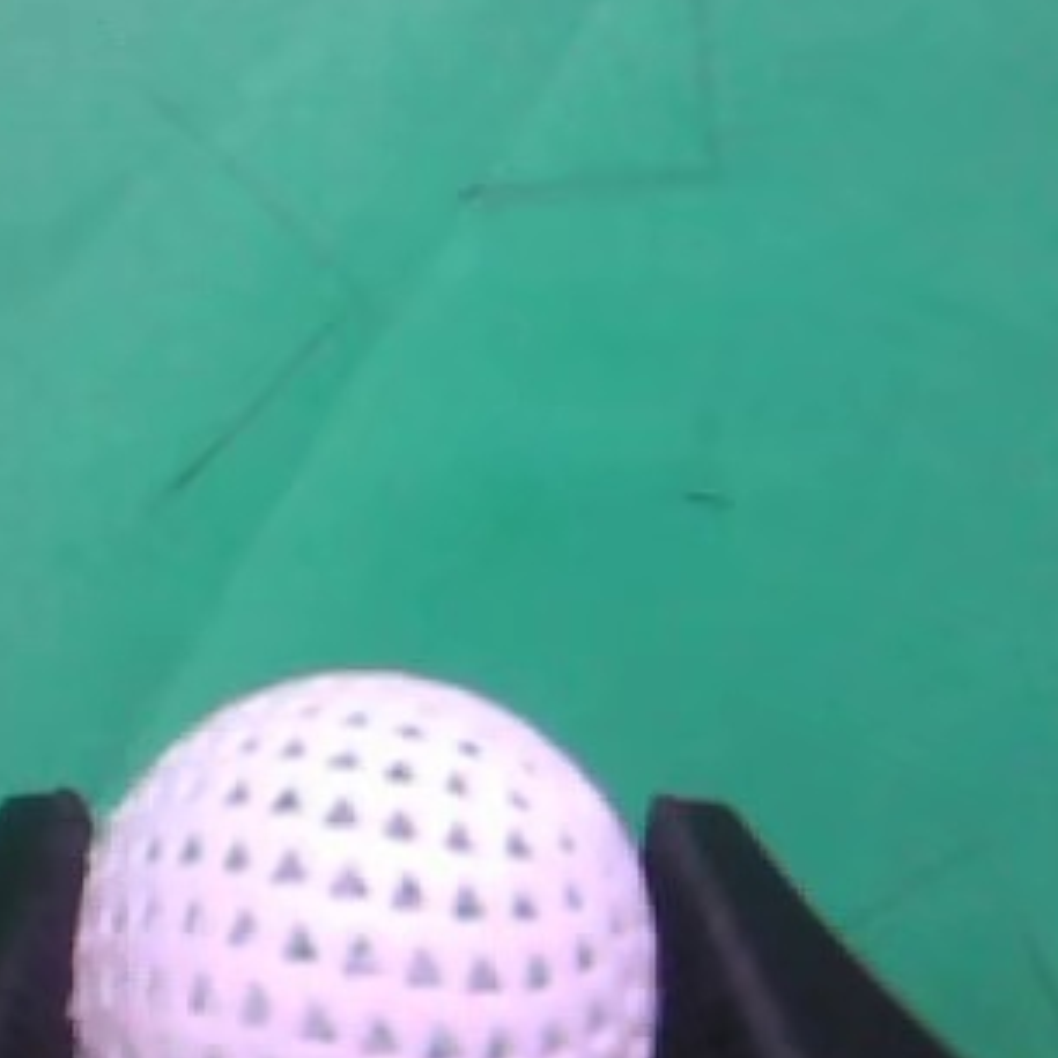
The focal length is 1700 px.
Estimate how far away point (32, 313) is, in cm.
17.9
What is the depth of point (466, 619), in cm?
18.6
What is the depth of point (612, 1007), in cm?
10.3
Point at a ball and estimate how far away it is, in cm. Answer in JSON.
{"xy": [365, 976], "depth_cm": 9.8}
